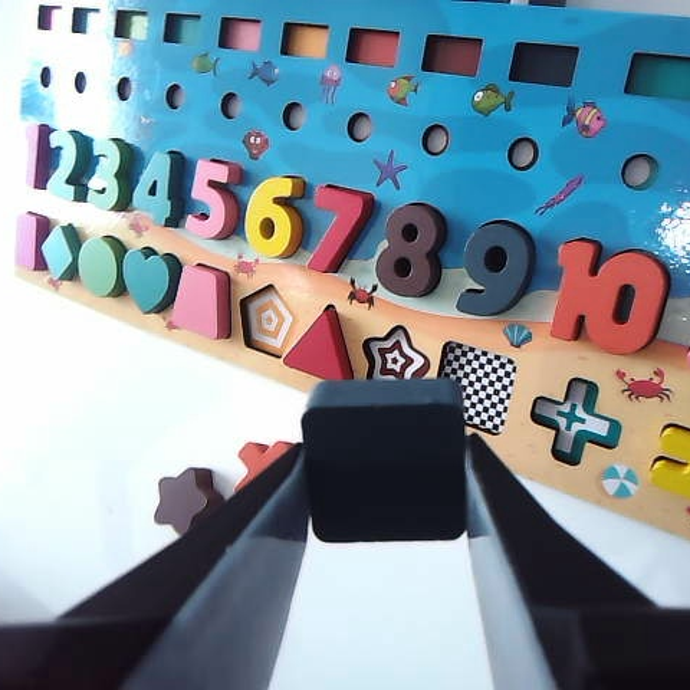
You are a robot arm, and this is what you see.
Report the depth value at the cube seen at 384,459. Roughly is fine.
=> It's 4 inches away.
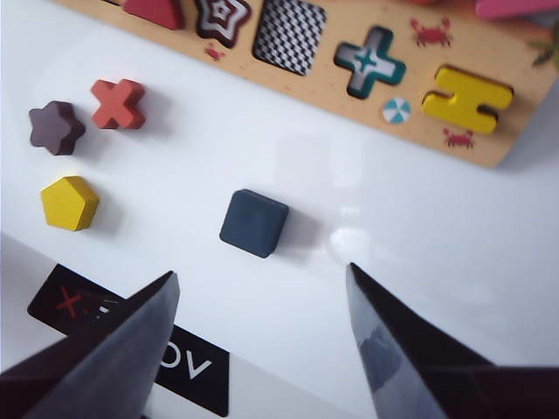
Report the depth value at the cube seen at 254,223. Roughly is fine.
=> It's 9 inches away.
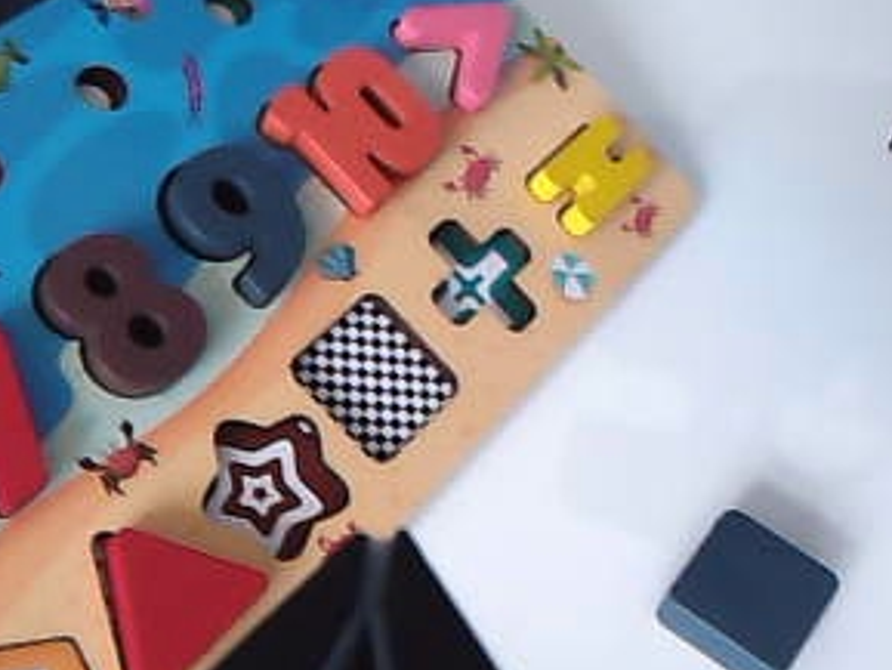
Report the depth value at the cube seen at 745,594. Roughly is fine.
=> It's 13 inches away.
